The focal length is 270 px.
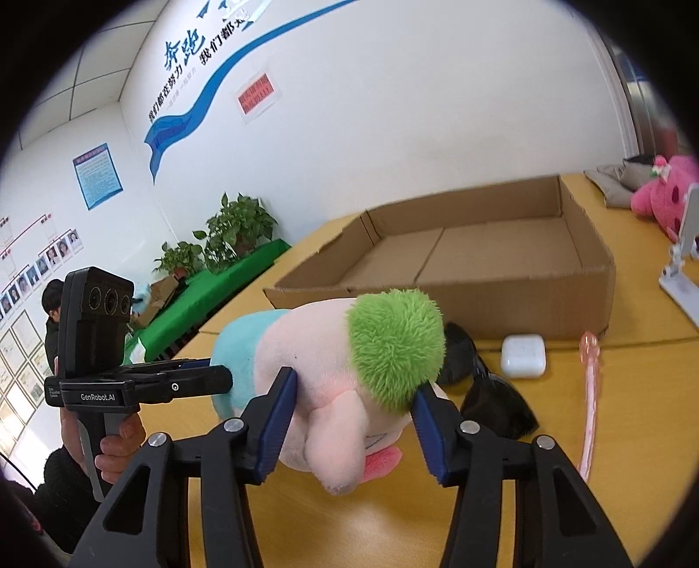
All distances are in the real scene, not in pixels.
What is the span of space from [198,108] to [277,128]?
0.68m

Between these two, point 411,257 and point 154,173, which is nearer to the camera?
point 411,257

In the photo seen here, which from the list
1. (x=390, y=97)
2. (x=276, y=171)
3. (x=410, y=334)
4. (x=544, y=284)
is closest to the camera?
(x=410, y=334)

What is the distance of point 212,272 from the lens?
138.4cm

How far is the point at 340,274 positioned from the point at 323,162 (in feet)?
2.57

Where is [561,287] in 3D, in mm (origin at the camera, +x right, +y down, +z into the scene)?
(165, -12, 164)

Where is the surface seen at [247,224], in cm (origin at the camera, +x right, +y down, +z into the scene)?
(-54.7, -40.8, 128.6)

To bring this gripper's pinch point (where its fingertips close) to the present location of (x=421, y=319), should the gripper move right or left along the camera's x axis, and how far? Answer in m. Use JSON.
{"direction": "right", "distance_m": 0.027}

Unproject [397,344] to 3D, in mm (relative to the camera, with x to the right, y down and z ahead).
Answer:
(18, 16, 102)

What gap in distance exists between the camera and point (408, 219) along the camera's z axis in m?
0.57

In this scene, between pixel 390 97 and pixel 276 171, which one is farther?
pixel 276 171

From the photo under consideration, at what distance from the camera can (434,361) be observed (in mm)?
106

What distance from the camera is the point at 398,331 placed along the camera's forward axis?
4.08 inches

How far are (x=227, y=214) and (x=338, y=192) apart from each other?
656mm

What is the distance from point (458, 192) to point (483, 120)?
1.706ft

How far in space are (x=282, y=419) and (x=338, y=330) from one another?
0.141ft

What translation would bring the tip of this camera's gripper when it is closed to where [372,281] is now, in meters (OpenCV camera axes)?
(0.035, -0.072, 0.326)

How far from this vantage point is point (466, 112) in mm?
698

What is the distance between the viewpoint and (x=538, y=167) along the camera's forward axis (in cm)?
68.5

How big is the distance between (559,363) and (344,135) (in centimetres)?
109.2

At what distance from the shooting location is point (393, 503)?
15.3 cm

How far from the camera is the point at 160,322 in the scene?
1043 mm

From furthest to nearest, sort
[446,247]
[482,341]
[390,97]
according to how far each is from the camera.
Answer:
[390,97] → [446,247] → [482,341]

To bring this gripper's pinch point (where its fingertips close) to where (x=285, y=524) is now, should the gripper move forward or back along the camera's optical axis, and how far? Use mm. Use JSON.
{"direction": "forward", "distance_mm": 31}

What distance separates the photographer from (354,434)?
9.3cm

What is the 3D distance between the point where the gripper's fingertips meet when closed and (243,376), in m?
0.07

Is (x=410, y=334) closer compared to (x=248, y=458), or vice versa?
(x=248, y=458)
